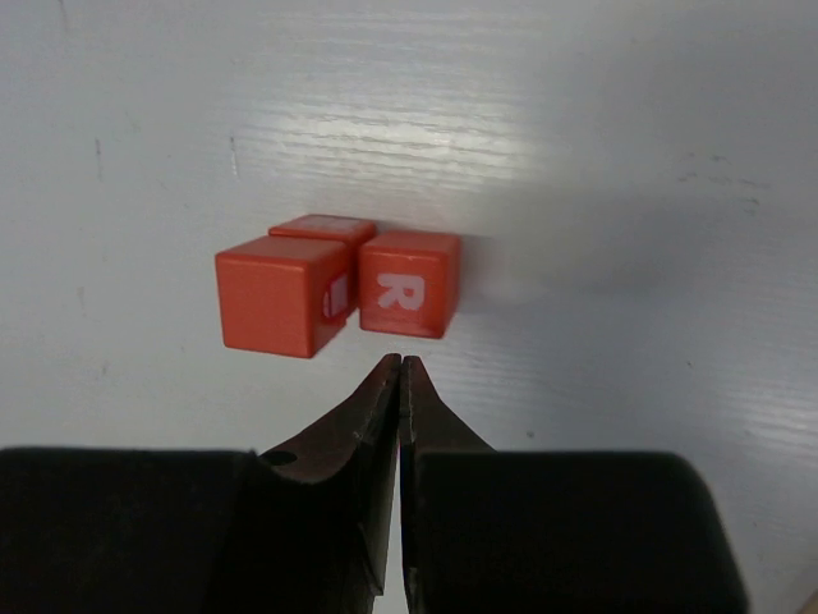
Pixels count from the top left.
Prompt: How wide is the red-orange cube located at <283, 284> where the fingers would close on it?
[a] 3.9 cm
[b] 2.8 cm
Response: [a]

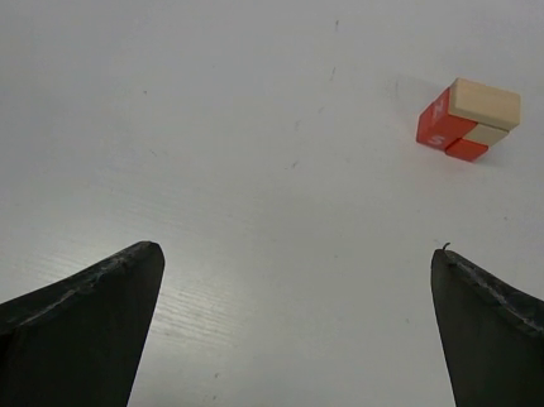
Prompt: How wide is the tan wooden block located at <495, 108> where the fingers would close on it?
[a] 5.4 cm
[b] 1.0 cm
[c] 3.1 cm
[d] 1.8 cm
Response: [c]

